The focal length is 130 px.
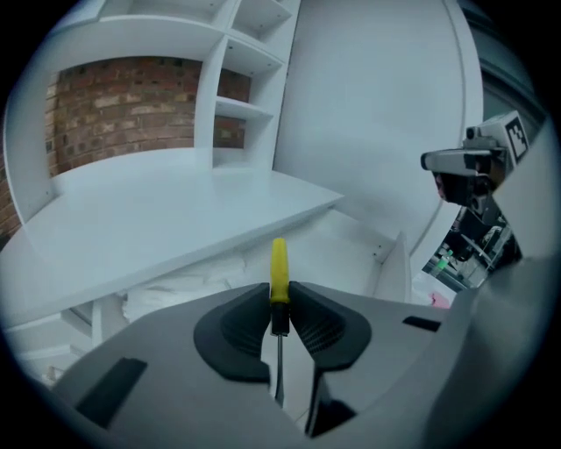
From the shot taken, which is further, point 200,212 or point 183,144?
point 183,144

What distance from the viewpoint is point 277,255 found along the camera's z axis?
0.124 meters

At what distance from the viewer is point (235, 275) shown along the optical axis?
0.236 metres

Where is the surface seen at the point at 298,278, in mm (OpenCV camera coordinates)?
(39, 118, 262)

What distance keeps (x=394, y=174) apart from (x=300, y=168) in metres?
0.560

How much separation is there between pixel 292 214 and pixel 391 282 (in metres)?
0.227

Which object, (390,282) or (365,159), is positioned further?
(365,159)

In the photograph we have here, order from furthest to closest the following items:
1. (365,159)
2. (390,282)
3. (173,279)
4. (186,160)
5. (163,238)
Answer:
1. (365,159)
2. (186,160)
3. (390,282)
4. (173,279)
5. (163,238)

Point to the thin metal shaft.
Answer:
(280, 364)

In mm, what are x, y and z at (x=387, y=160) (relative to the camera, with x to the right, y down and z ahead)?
(524, -300, 499)

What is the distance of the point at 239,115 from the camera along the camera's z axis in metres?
0.494

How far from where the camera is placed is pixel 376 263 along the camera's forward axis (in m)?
0.323

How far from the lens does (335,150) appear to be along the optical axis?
663 mm

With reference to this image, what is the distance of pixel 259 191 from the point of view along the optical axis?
0.307 metres

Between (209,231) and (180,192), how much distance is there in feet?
0.540

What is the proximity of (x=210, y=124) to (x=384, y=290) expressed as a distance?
0.623m

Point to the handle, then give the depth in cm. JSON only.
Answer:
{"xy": [279, 268], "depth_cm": 11.5}

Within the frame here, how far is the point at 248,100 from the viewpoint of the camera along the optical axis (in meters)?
0.591

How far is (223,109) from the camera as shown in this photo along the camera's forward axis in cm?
39.0
